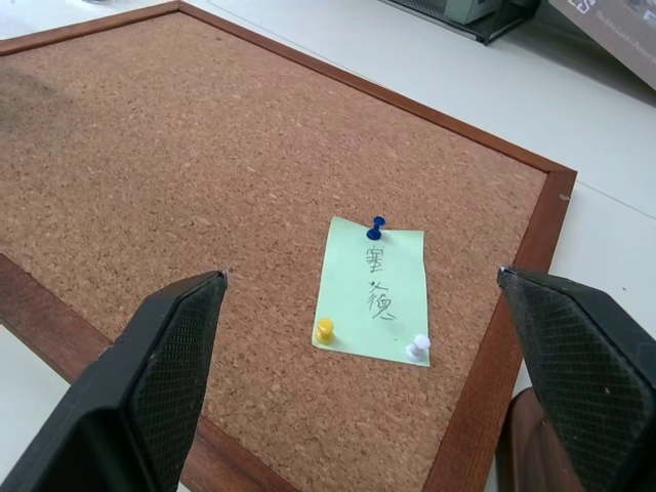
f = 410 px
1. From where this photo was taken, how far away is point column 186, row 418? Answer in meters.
Approx. 0.077 m.
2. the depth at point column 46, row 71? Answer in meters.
Approx. 0.272 m.
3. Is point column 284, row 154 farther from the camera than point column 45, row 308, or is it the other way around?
Point column 284, row 154.
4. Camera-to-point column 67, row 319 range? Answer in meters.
Approx. 0.155 m.
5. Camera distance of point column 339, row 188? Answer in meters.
Approx. 0.235 m.
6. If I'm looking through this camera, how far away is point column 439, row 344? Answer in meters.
Approx. 0.173 m.
